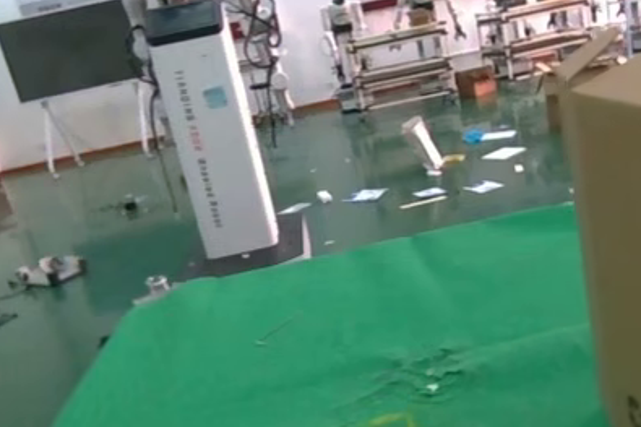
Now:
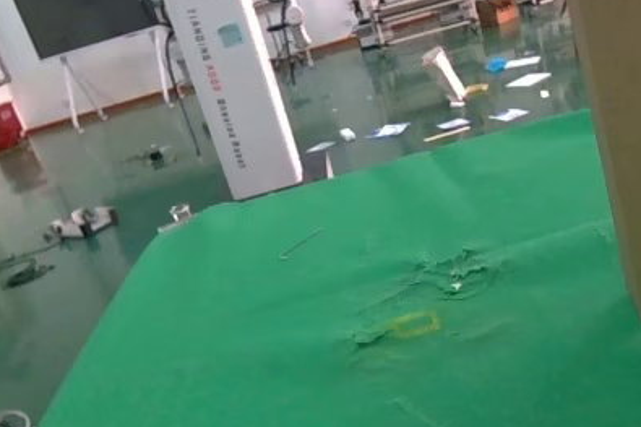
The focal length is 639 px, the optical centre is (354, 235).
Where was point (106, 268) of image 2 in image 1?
[71, 321]
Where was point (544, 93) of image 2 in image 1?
[518, 167]
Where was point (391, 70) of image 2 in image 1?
[370, 134]
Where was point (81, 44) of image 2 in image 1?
[64, 90]
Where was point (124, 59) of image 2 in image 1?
[105, 107]
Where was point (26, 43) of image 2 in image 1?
[8, 85]
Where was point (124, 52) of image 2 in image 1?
[106, 101]
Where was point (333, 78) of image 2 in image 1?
[313, 138]
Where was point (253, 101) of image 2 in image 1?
[234, 162]
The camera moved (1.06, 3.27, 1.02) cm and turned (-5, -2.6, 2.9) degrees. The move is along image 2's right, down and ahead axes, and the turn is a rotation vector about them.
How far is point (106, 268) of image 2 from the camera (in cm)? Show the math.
Match in image 1: (71, 321)
Lens distortion: small
Corrected for the turn = (71, 321) rotated by (5, 2.6, -2.9) degrees = (110, 277)
Parallax in y = 277 − 268 = 9 px, too small to triangulate
Estimated depth ≈ 251.0 cm
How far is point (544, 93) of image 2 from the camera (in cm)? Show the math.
Match in image 1: (518, 167)
Lens distortion: small
Corrected for the turn = (518, 167) rotated by (5, 2.6, -2.9) degrees = (547, 99)
Parallax in y = 99 − 93 = 6 px, too small to triangulate
Estimated depth ≈ 317.1 cm
